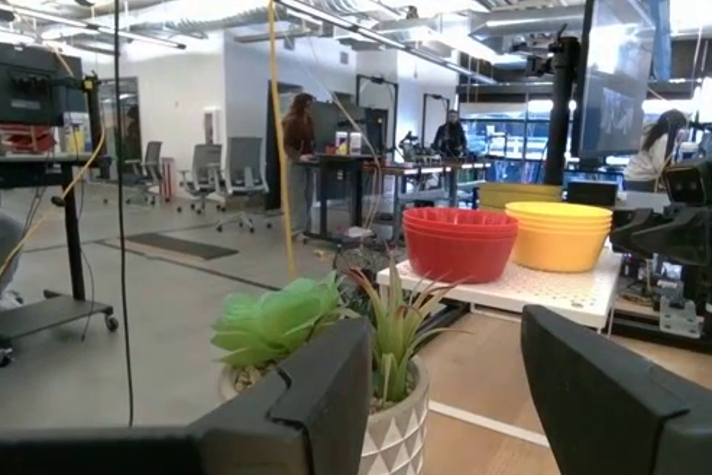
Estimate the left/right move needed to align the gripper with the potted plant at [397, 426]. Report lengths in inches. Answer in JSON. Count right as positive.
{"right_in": -0.5}
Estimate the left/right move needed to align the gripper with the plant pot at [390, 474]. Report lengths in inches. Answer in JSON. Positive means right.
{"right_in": -0.6}
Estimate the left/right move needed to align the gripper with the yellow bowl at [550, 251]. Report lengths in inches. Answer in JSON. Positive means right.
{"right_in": 5.9}
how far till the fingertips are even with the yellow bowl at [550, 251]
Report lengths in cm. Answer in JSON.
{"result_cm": 37.0}
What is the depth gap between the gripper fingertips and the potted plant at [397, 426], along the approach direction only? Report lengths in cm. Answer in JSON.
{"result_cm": 10.9}
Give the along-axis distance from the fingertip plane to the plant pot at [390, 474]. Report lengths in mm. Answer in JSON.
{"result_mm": 103}
